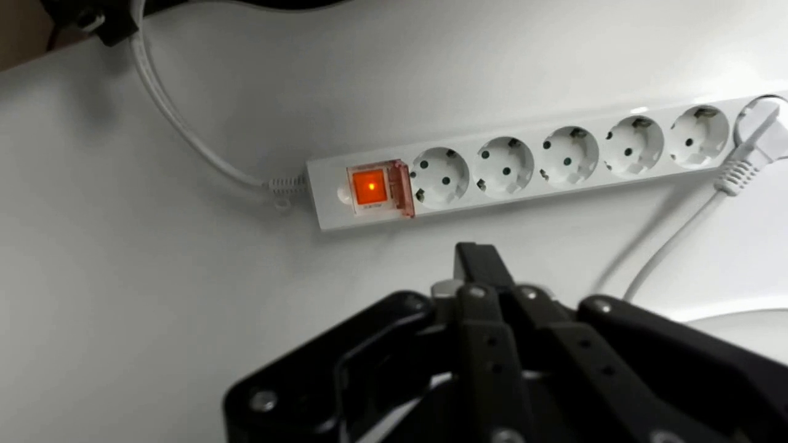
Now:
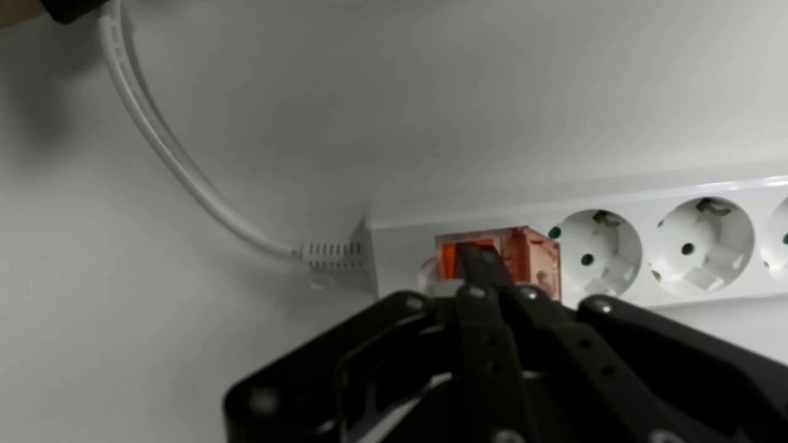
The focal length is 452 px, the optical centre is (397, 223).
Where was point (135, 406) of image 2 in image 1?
[166, 295]
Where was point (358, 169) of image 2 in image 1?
[301, 130]
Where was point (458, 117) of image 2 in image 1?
[362, 94]
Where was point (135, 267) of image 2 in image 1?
[160, 201]
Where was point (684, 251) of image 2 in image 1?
[504, 172]
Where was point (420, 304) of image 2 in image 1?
on the gripper
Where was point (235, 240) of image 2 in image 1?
[225, 180]
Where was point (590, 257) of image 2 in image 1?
[447, 179]
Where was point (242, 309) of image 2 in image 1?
[232, 226]
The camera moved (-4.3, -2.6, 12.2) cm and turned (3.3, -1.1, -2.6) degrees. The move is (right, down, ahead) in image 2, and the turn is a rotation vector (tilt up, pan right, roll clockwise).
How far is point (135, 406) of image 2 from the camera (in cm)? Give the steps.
Match in image 1: (166, 295)
Lens distortion: small
Corrected for the turn = (166, 295) rotated by (-3.3, 1.1, 2.6) degrees = (171, 311)
Shift in y = 311 − 406 = -95 px
Pixels from centre = 311 − 223 = 88 px
Depth = (focal length × move down − pixels from centre × move ahead) ÷ shift = (452 × (-2.6) − 88 × 12.2) ÷ (-95) = (-1175.2 − 1073.6) ÷ (-95) = -2248.8 ÷ (-95) = 23.7 cm
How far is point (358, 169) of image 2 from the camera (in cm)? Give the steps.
Match in image 1: (301, 130)
Lens distortion: small
Corrected for the turn = (301, 130) rotated by (-3.3, 1.1, 2.6) degrees = (315, 153)
Shift in x = 315 − 358 = -43 px
Pixels from centre = 315 − 397 = -82 px
Depth = (focal length × move right − pixels from centre × move ahead) ÷ shift = (452 × (-4.3) − (-82) × 12.2) ÷ (-43) = (-1943.6 − (-1000.4)) ÷ (-43) = -943.2 ÷ (-43) = 21.9 cm
